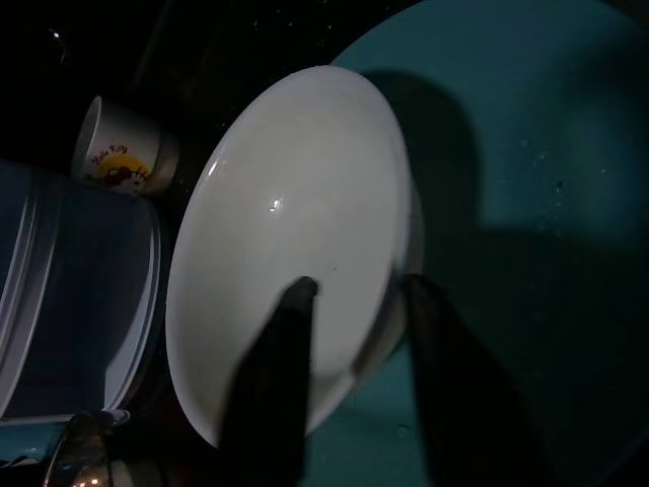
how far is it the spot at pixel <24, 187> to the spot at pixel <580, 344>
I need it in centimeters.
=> 36.4 cm
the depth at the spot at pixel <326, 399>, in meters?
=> 0.115 m
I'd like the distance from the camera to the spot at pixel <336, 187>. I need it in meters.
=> 0.186 m
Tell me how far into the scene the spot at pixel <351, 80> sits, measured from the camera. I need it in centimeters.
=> 13.9 cm
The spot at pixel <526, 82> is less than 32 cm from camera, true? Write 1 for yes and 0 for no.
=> 1
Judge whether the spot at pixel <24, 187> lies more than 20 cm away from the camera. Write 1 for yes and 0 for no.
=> 1
